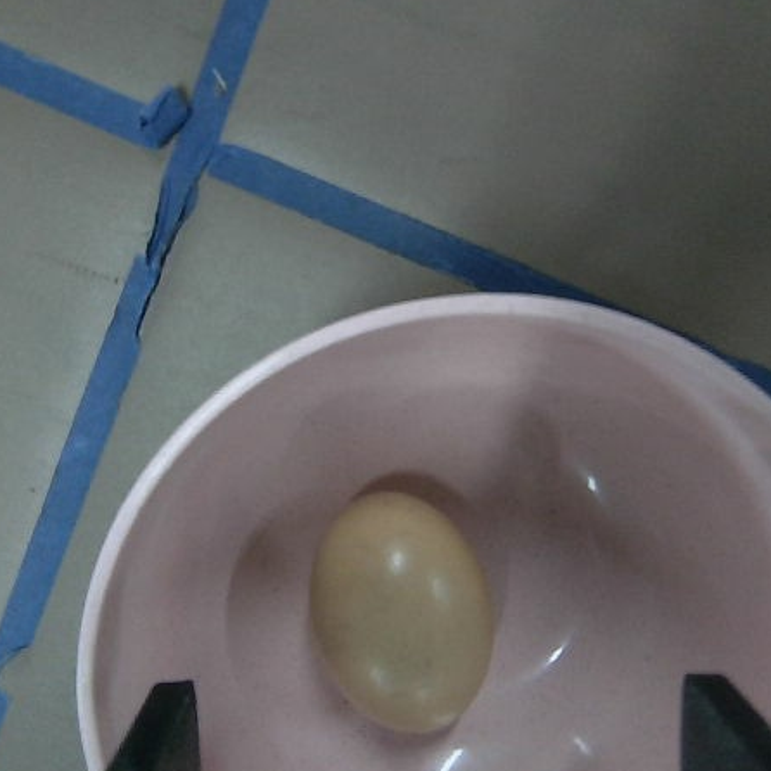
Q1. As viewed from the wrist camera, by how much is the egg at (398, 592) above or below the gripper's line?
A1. up: 14 millimeters

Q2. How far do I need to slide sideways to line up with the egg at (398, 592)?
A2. left: 6 millimeters

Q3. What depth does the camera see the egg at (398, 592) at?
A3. roughly 182 millimeters

